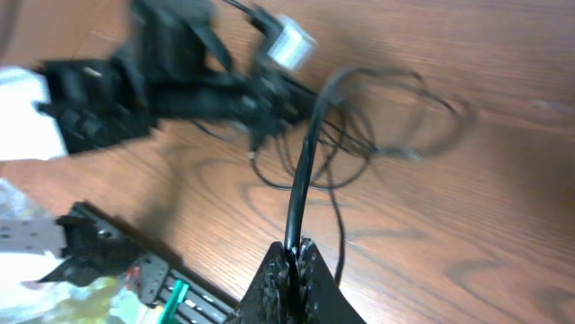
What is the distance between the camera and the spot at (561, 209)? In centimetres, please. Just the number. 35
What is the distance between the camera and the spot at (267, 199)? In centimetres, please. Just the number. 48
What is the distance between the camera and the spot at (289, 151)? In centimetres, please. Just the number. 50
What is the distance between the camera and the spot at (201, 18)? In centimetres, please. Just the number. 24
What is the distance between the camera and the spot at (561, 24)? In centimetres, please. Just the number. 41
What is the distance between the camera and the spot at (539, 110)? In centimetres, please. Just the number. 39
